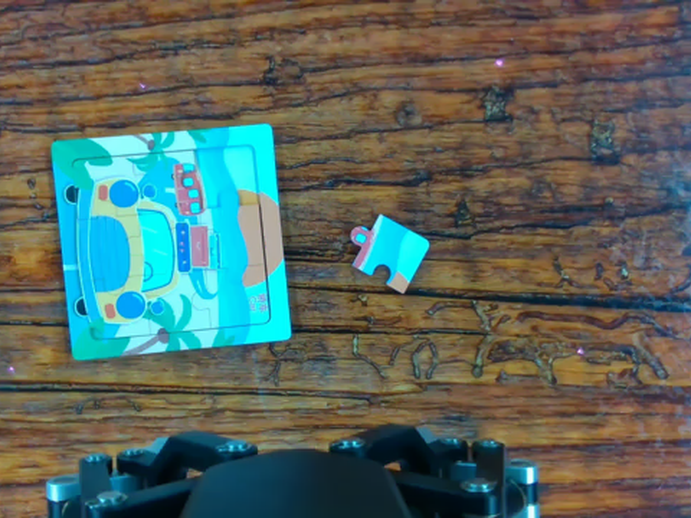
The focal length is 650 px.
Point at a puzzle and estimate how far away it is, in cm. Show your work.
Location: (393, 246)
Opposite edges: (351, 231), (417, 267)
Apparent size = √((417 - 351)² + (267 - 231)²) = 75 px
Real size ≈ 5.1 cm
Distance = focal length × real size / apparent size = 650 × 5.1 / 75 = 44.2 cm
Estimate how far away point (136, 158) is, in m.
0.437
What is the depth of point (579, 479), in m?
0.450
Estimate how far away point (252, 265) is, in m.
0.440
